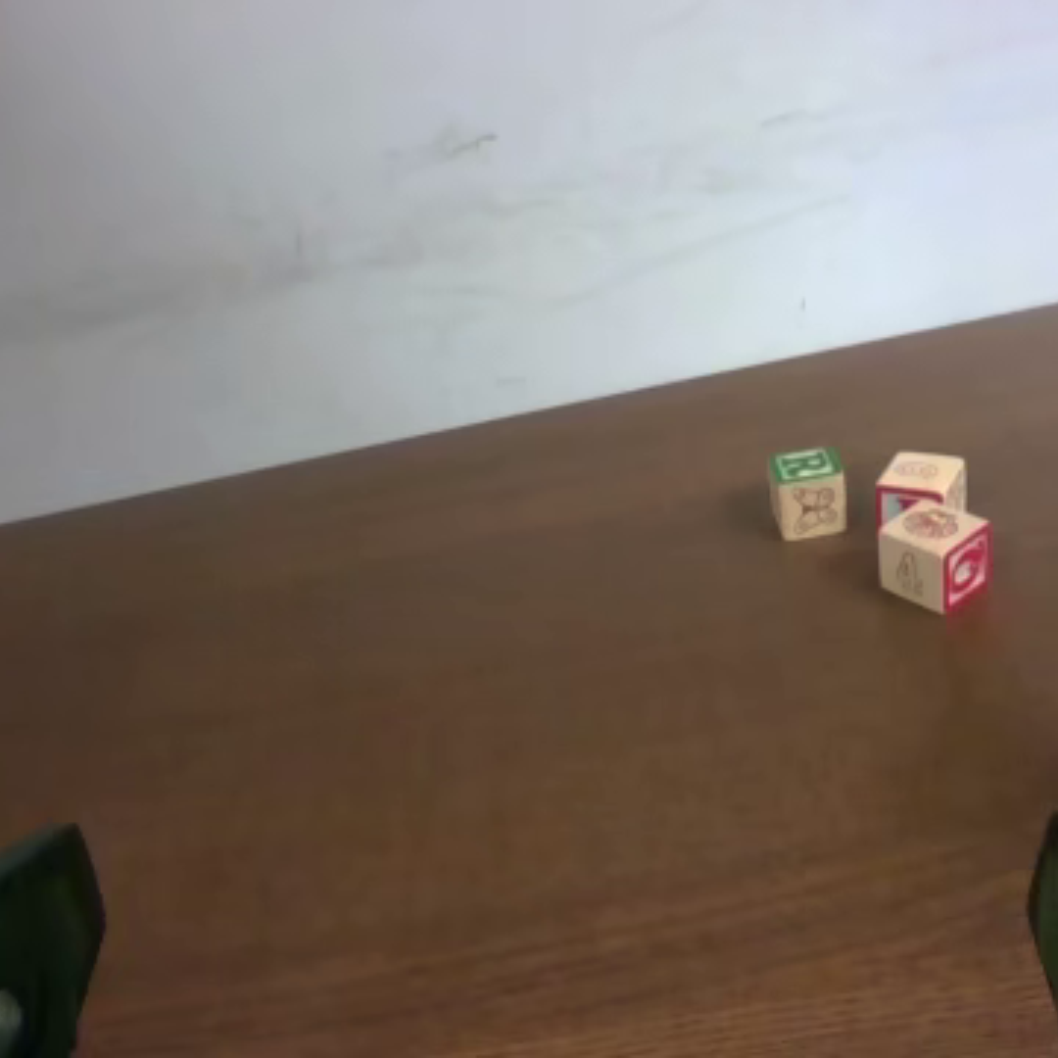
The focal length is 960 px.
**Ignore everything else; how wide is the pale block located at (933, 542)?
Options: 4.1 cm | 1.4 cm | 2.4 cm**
4.1 cm

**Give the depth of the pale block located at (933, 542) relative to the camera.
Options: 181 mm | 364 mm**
364 mm

